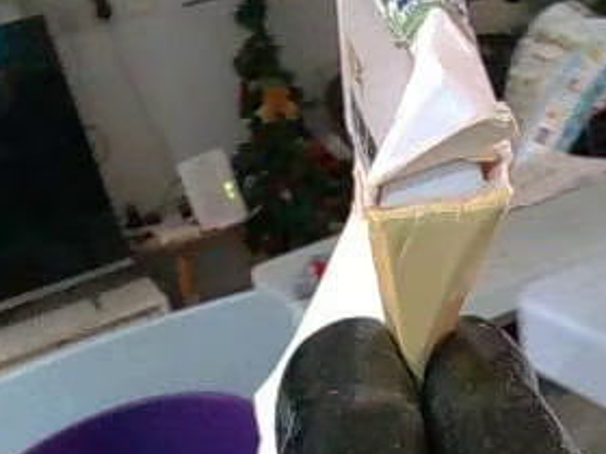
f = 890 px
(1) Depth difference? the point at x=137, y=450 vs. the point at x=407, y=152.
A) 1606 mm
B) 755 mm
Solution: B)
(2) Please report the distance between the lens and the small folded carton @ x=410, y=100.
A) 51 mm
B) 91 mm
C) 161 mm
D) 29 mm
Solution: B)
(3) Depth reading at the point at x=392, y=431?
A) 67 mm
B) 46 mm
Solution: A)
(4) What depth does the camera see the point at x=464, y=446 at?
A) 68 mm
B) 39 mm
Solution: A)
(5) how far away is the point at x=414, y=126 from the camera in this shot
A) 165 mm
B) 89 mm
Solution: B)
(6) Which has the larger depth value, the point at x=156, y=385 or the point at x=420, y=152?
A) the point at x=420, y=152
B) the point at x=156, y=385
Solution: B)
